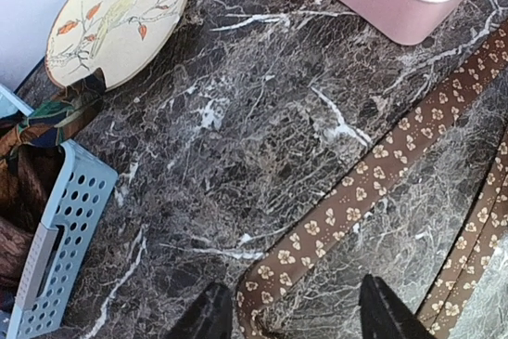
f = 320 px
measured fingertip distance to the blue basket at pixel 85,182 (millimetres): 214
the round cream plate at pixel 122,15 from gripper fingertips (millimetres): 351
the fabric at pixel 322,228 camera distance (millimetres): 242
the fabric at pixel 322,228 horizontal offset from tool tip (millimetres): 23 to the right
